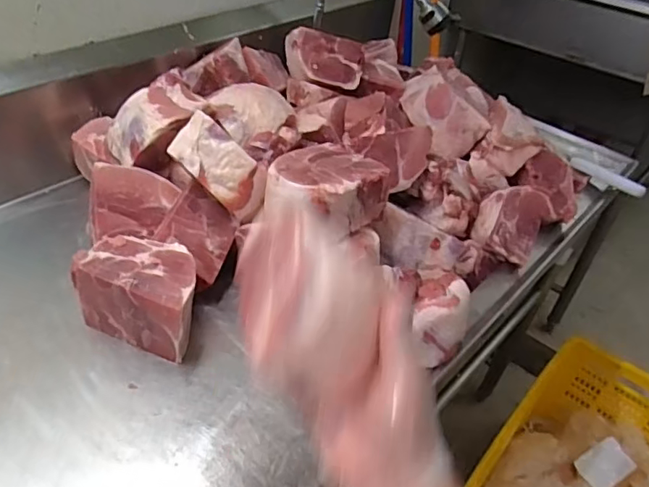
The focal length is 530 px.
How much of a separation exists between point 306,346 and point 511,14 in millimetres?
1526

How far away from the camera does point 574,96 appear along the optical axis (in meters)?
2.173

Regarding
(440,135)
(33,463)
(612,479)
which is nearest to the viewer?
(33,463)

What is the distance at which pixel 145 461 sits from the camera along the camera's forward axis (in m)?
0.547

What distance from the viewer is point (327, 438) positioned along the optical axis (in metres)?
0.378

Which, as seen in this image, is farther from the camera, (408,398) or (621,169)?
(621,169)

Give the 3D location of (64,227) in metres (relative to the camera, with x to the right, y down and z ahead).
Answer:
(-0.401, -0.024, 0.798)

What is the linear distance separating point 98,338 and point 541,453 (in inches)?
43.16

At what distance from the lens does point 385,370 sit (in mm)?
364

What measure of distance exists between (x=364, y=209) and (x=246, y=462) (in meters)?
0.338

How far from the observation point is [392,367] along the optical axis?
0.361 metres

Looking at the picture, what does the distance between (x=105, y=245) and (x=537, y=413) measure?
128.8 centimetres

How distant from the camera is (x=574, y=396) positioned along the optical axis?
1.415 meters

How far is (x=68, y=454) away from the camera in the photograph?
1.768 feet

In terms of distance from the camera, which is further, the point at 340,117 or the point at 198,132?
the point at 340,117

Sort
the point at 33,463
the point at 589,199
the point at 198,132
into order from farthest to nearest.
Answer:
the point at 589,199, the point at 198,132, the point at 33,463

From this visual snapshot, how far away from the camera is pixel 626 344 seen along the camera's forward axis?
1922 mm

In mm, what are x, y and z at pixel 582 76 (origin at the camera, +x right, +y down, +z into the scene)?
(1008, -654, 2124)

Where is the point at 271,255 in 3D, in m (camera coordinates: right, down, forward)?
(-0.040, 0.009, 0.392)

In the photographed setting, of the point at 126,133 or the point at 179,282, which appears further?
the point at 126,133

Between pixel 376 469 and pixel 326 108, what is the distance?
0.670 m

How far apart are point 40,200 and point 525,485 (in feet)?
3.988

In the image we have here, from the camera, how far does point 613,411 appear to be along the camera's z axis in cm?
136.3
